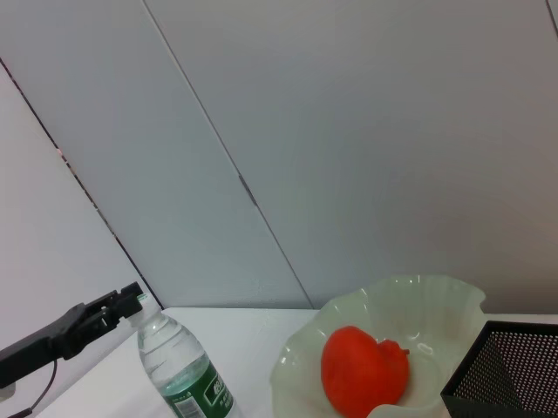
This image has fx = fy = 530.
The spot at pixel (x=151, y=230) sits 0.892 m from the camera.
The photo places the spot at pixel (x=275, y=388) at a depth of 0.508 m.
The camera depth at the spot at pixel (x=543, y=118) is 0.439 m.
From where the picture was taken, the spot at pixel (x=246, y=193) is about 0.698 m away.
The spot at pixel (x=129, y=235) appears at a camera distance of 0.945 m.
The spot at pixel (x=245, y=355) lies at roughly 0.703 m from the camera.
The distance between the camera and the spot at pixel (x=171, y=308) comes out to 0.997 m.
